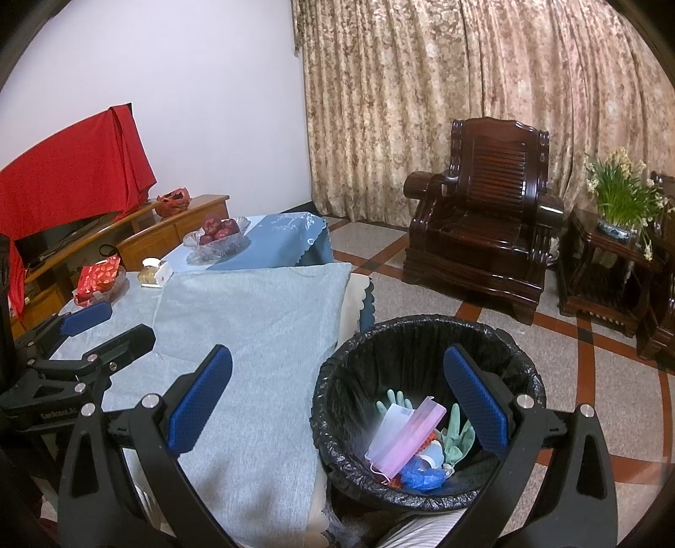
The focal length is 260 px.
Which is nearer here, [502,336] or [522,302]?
[502,336]

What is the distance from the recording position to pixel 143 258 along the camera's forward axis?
1.199 metres

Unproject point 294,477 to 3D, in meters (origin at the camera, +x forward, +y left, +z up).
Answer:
(0.240, 0.054, -0.244)

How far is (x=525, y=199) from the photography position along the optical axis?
124.0 cm

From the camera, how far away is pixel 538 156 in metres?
1.097

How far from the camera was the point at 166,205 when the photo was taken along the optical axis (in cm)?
129.8

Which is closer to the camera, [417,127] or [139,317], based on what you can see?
[139,317]

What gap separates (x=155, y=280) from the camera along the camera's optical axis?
68.3cm

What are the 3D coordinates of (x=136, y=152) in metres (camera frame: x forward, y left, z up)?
(1.017, 1.173, 0.714)

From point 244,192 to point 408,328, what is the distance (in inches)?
81.76

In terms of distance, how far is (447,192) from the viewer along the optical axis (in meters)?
1.517

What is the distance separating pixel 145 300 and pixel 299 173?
220.3 centimetres

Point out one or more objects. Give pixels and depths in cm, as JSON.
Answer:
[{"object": "black-lined trash bin", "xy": [523, 371], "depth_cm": 30.0}, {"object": "blue scrap", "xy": [422, 479], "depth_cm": 33.0}, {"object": "pink face mask", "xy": [407, 438], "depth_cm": 39.0}]

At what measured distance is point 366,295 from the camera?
2.179 ft

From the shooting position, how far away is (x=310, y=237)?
1138mm

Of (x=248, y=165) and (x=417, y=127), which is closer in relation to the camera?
(x=417, y=127)

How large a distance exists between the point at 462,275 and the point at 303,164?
200.4 cm

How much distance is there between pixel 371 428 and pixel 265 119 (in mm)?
2439
